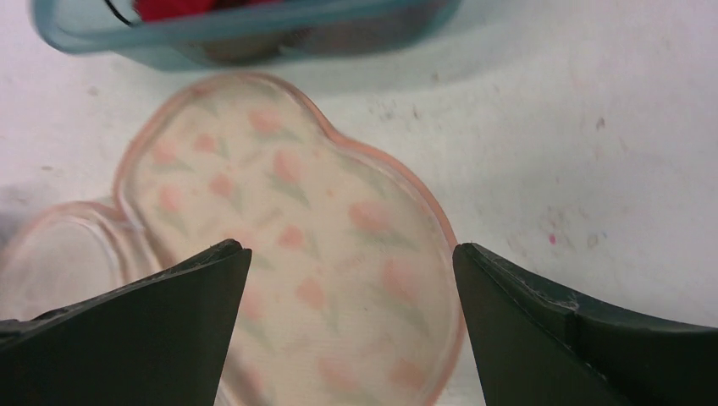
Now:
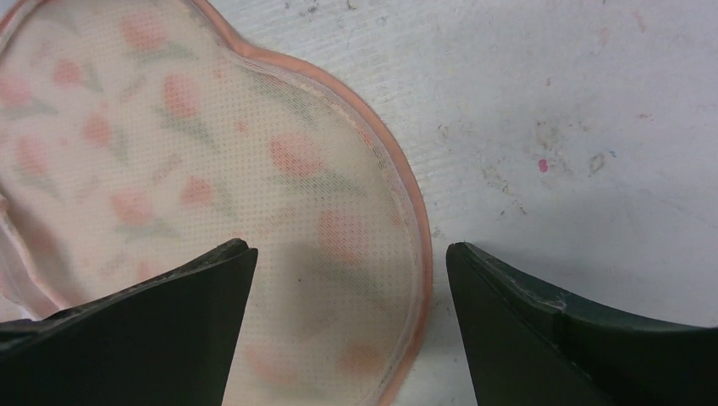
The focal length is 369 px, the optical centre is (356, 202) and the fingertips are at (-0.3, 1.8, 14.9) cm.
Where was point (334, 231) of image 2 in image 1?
[394, 275]
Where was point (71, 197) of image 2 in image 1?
[194, 232]
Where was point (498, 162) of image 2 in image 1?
[518, 234]
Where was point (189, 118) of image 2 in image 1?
[291, 183]
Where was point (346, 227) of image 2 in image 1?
[402, 272]
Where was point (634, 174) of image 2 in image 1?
[620, 252]
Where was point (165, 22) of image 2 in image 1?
[282, 115]
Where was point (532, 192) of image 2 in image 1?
[544, 258]
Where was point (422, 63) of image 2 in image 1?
[466, 159]
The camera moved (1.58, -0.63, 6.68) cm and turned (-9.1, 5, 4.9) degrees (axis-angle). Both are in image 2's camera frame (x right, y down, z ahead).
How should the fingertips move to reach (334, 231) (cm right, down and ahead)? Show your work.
In image 1: (394, 275)
Lens distortion: small
Without the rotation = (394, 275) rotated by (9.1, -5, -4.9) degrees = (365, 213)
Disparity in x = 365 - 334 = 31 px
Pixels from centre = 365 - 356 = 9 px
Depth = (focal length * move right - pixels from centre * move ahead) / disparity = (369 * 1.58 - 9 * 6.68) / 31 = (583.02 - 60.12) / 31 = 522.9 / 31 = 16.9 cm
Right of the camera = (x - centre x) * depth / focal length = (334 - 356) * 16.9 / 369 = -1.0 cm
Down from the camera = (y - centre y) * depth / focal length = (231 - 202) * 16.9 / 369 = 1.3 cm
Offset = (right, down, depth) - fingertips = (-1.0, 1.3, 16.9) - (-0.3, 1.8, 14.9) = (-0.7, -0.5, 2.0) cm
Between the fingers? no
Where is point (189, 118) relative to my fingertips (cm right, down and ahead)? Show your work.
In image 1: (291, 183)
Lens distortion: small
Without the rotation = (291, 183) rotated by (9.1, -5, -4.9) degrees = (251, 130)
Disparity in x = 251 - 189 = 62 px
Pixels from centre = 251 - 356 = -105 px
Depth = (focal length * move right - pixels from centre * move ahead) / disparity = (369 * 1.58 - (-105) * 6.68) / 62 = (583.02 - (-701.4)) / 62 = 1284.42 / 62 = 20.7 cm
Right of the camera = (x - centre x) * depth / focal length = (189 - 356) * 20.7 / 369 = -9.4 cm
Down from the camera = (y - centre y) * depth / focal length = (118 - 202) * 20.7 / 369 = -4.7 cm
Offset = (right, down, depth) - fingertips = (-9.4, -4.7, 20.7) - (-0.3, 1.8, 14.9) = (-9.1, -6.5, 5.8) cm
Between the fingers? no
